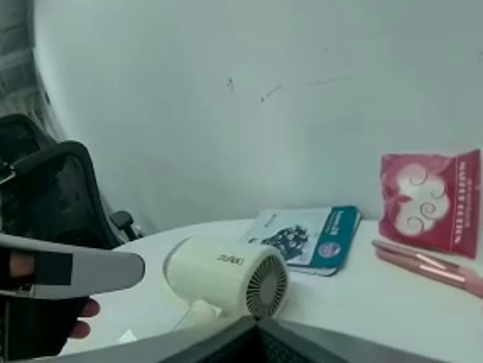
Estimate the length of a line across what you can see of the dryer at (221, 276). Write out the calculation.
Physical size ≈ 12.3 cm
Opposite edges: (162, 269), (288, 285)
Size in the image = √((288 − 162)² + (285 − 269)²) = 127 px
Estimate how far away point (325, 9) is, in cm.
22.8
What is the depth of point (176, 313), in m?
0.273
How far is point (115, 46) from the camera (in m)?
0.587
